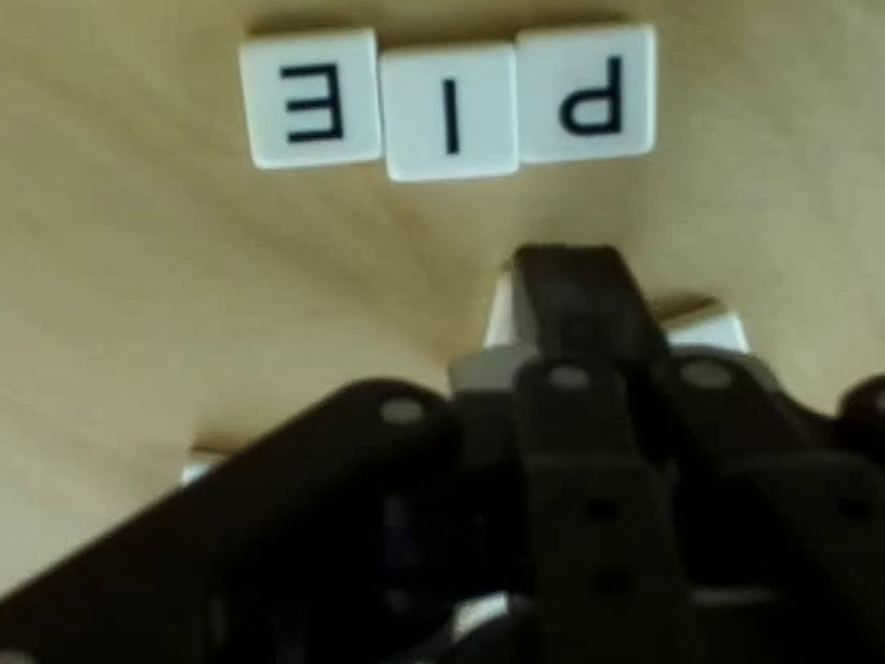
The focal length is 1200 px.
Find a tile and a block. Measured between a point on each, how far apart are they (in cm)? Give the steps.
Tile: at (588, 67), depth ≈ 16.3 cm
Block: at (450, 84), depth ≈ 16.4 cm
Difference in the image plane ≈ 1.9 cm
Depth difference = 16.4 - 16.3 = 0.1 cm
Total distance = sqrt(difference in the image plane^2 + depth difference^2) = sqrt(1.9^2 + 0.1^2) = 1.9 cm
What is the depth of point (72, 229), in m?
0.177
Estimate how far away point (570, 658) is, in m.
0.079
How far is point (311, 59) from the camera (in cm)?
16.3
